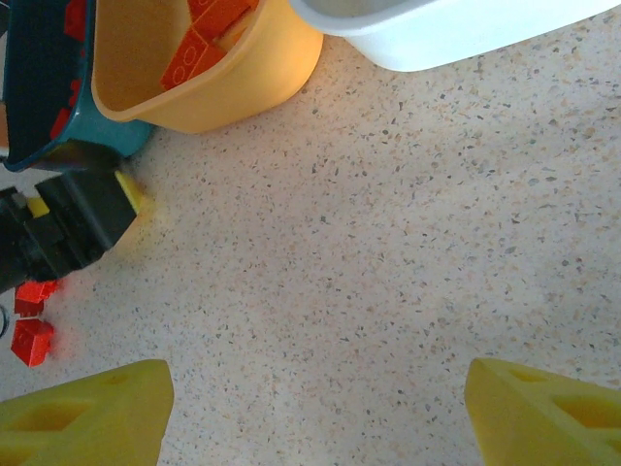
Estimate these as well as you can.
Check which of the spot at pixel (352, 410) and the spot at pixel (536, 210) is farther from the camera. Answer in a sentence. For the spot at pixel (352, 410) versus the spot at pixel (536, 210), the deeper object is the spot at pixel (352, 410).
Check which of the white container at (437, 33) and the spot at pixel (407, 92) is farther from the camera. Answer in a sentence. For the white container at (437, 33) versus the spot at pixel (407, 92), the deeper object is the spot at pixel (407, 92).
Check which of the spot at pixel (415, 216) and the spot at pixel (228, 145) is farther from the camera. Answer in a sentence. For the spot at pixel (415, 216) versus the spot at pixel (228, 145), the deeper object is the spot at pixel (228, 145).
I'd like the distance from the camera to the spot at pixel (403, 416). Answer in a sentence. The z-distance from the camera to the spot at pixel (403, 416) is 18.4 centimeters.
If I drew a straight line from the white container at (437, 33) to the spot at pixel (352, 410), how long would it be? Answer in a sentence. The estimated distance from the spot at pixel (352, 410) to the white container at (437, 33) is 18.1 centimeters.
